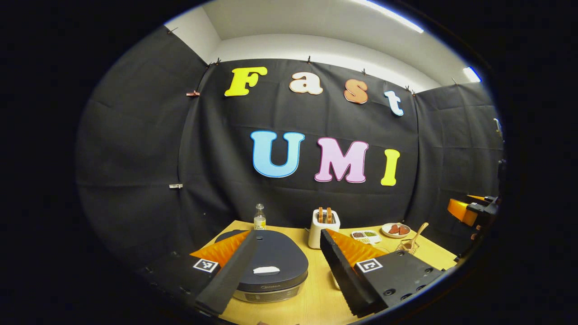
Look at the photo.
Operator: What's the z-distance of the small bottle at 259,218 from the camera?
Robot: Approximately 667 millimeters.
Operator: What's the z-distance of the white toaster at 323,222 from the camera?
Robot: Approximately 586 millimeters.
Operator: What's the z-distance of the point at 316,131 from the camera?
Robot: Approximately 933 millimeters.
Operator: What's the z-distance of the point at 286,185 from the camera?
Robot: Approximately 901 millimeters.
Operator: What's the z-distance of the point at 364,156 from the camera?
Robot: Approximately 918 millimeters.
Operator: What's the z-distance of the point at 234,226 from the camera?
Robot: Approximately 742 millimeters.
